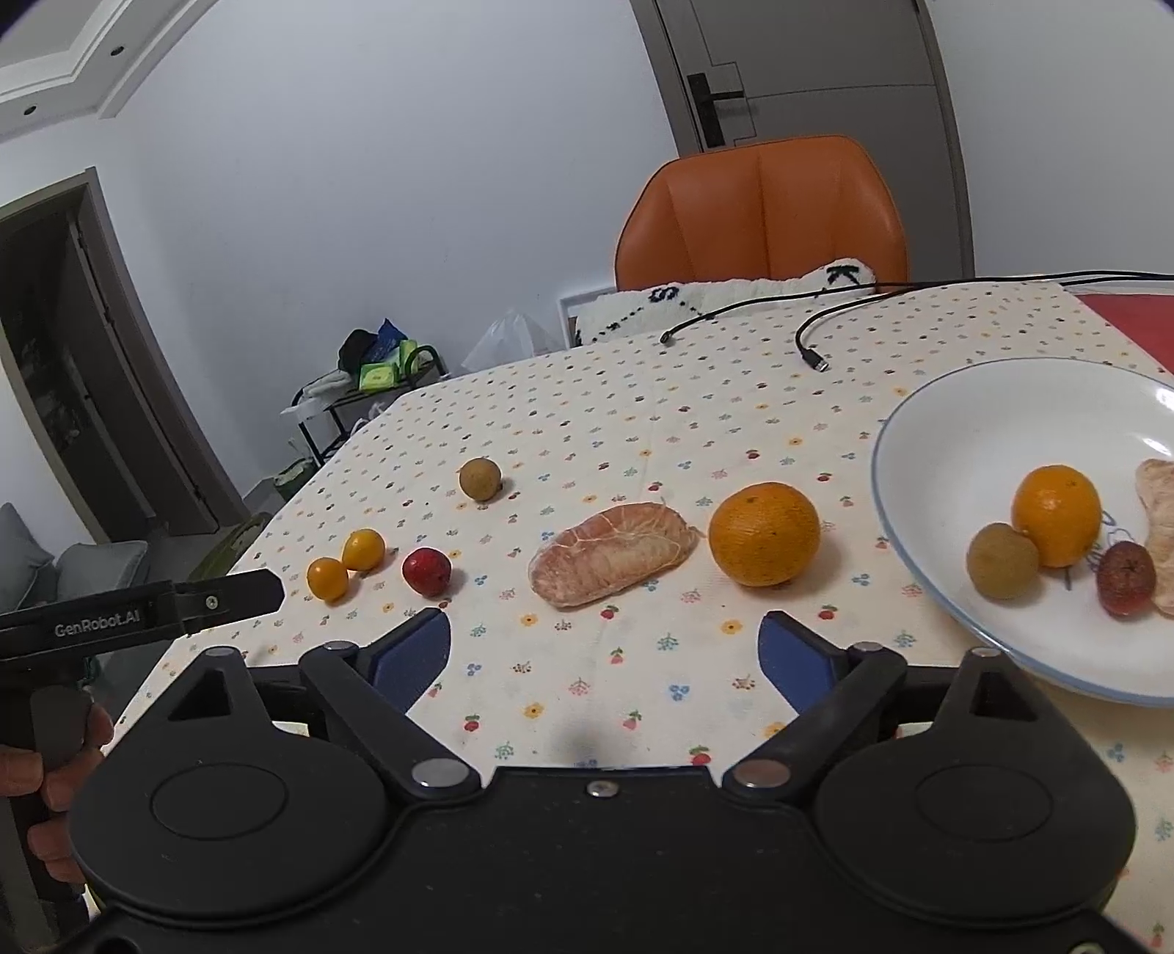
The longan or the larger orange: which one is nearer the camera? The larger orange is nearer the lens.
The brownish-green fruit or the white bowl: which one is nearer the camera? The brownish-green fruit is nearer the lens.
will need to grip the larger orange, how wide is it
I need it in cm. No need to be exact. I'd put it at 4 centimeters.
